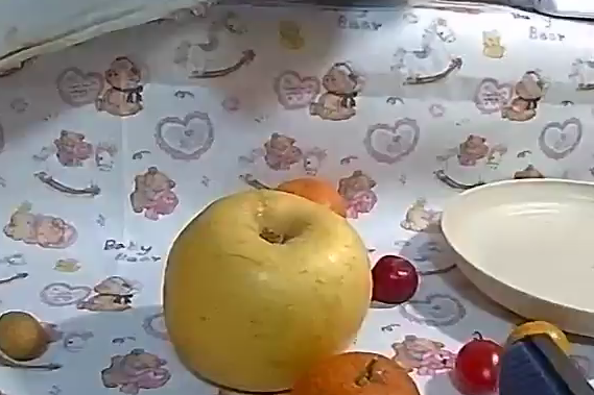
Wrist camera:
Width of the large yellow apple at (265, 274) please. Give it in cm. Answer: Approx. 8.3 centimetres
How far is the large yellow apple at (265, 274) from me, looking through this camera, in cm? Answer: Approx. 23.9 centimetres
